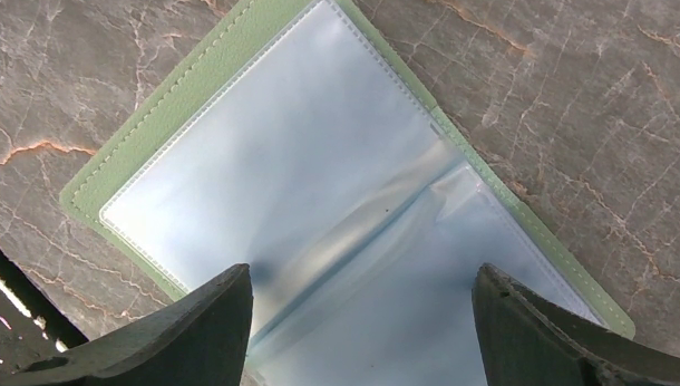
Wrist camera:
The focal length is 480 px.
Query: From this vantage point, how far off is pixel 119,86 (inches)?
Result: 6.5
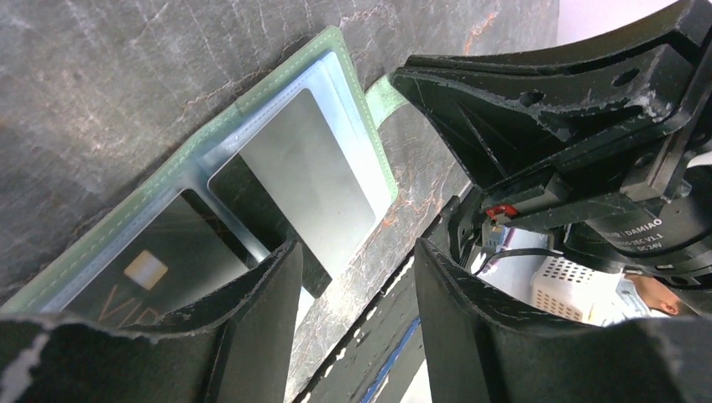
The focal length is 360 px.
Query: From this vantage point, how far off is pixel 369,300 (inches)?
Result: 9.4
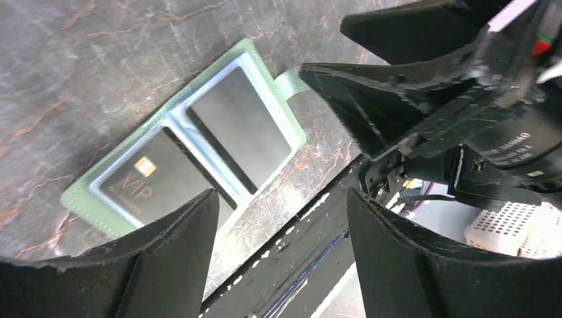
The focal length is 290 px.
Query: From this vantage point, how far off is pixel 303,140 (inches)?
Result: 10.8
